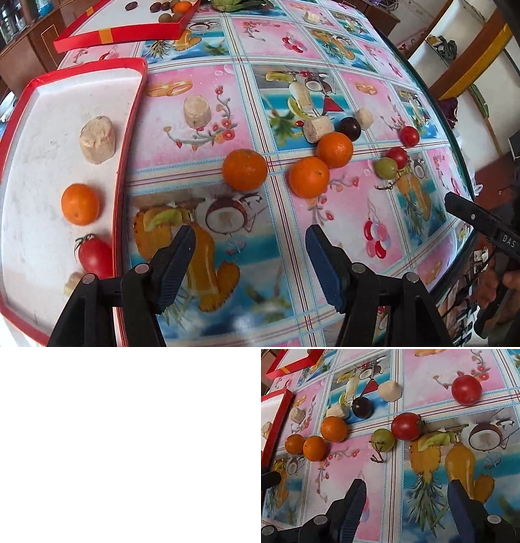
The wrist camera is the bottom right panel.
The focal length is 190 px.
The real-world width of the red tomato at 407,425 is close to 0.034 metres.
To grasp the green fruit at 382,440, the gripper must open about 0.024 metres.
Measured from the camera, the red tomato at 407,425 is 0.185 metres away.
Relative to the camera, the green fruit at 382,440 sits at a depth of 0.192 metres.
